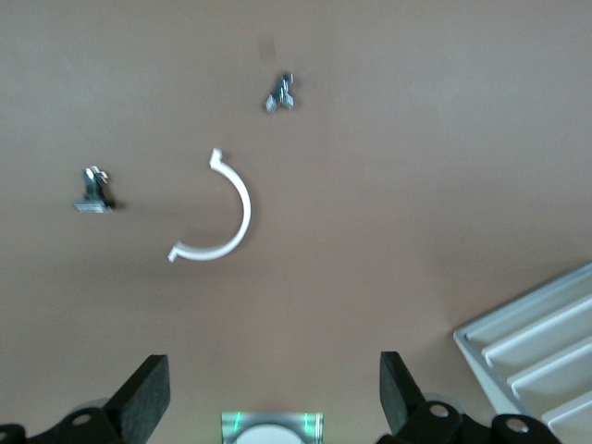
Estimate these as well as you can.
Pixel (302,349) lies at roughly 649 mm from the camera.
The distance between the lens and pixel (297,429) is 694 mm.
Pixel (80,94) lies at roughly 535 mm from the camera.
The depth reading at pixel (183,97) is 538 mm.
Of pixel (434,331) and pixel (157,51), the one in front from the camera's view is pixel (157,51).
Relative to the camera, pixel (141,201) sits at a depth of 577 mm.
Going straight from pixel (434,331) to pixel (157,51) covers 646 mm.
